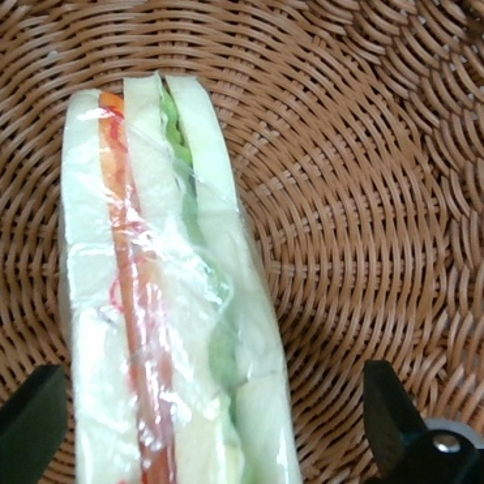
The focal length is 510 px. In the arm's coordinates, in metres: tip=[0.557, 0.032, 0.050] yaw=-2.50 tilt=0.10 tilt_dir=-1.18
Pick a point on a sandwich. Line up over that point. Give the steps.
Sandwich: pixel (167, 296)
Where the gripper would land: (211, 347)
Gap right in the picture ≈ -0.009 m
Gap up in the picture ≈ 0.028 m
Picture right, in the arm's axes = (cos(yaw), sin(yaw)) = (cos(-2.50), sin(-2.50)) = (-0.801, -0.598)
Picture up, in the arm's axes = (-sin(yaw), cos(yaw)) = (0.598, -0.801)
Move = gap right × picture right + gap up × picture up = -0.009 × (-0.801, -0.598) + 0.028 × (0.598, -0.801) = (0.024, -0.017) m
Goal = tip + move = (0.557, 0.032) + (0.024, -0.017) = (0.581, 0.015) m
Distance to move = √(0.024² + (-0.017)²) = 0.029 m
Lined up before the move (within 0.02 m)? 0.029 ≥ 0.02, so no
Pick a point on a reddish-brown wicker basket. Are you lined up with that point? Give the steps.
Reddish-brown wicker basket: pixel (415, 124)
Where the gripper would land: (211, 347)
Gap right in the picture ≈ 0.080 m
Gap up in the picture ≈ 0.074 m
Picture right, in the arm's axes = (cos(yaw), sin(yaw)) = (cos(-2.50), sin(-2.50)) = (-0.801, -0.598)
Picture up, in the arm's axes = (-sin(yaw), cos(yaw)) = (0.598, -0.801)
Move = gap right × picture right + gap up × picture up = 0.080 × (-0.801, -0.598) + 0.074 × (0.598, -0.801) = (-0.020, -0.107) m
Goal = tip + move = (0.557, 0.032) + (-0.020, -0.107) = (0.537, -0.075) m
Distance to move = √((-0.020)² + (-0.107)²) = 0.109 m
Lined up (within 0.02 m)? 0.109 ≥ 0.02, so no
